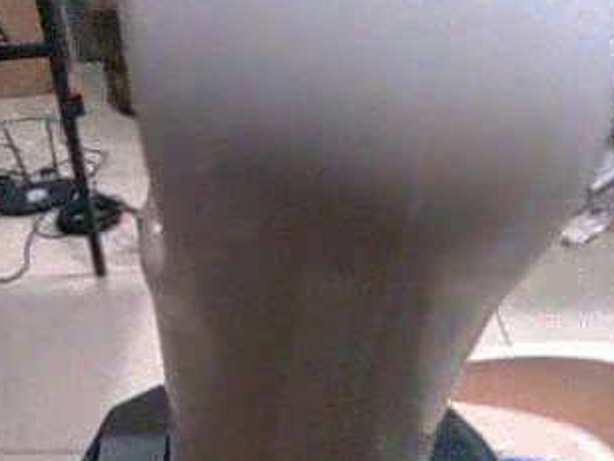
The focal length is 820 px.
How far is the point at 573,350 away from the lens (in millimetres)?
585

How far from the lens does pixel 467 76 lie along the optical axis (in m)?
0.059

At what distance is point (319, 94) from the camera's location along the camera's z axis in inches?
2.21

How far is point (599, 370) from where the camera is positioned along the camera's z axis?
0.574 m

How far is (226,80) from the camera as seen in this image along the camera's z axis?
5.7 cm

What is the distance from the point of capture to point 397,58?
0.186 ft
